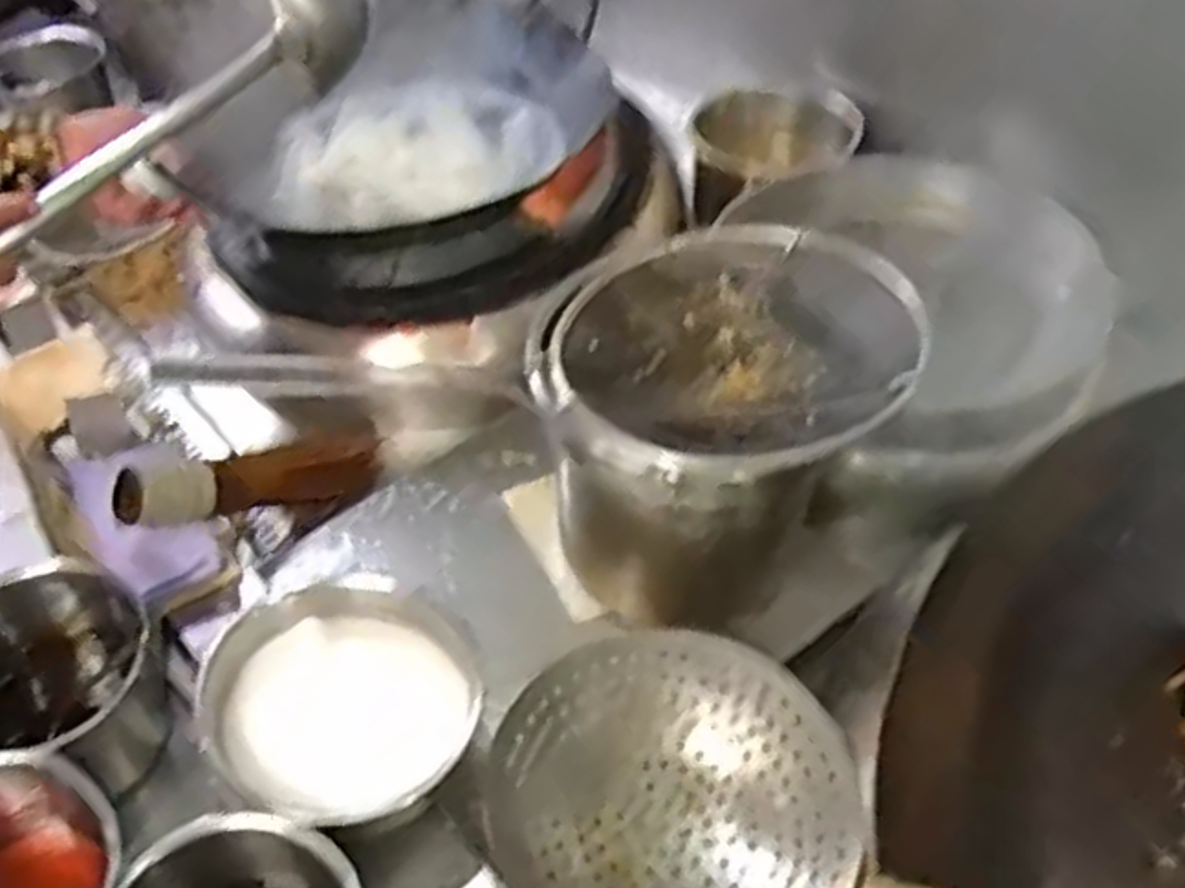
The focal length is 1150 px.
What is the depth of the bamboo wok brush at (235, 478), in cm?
100.9
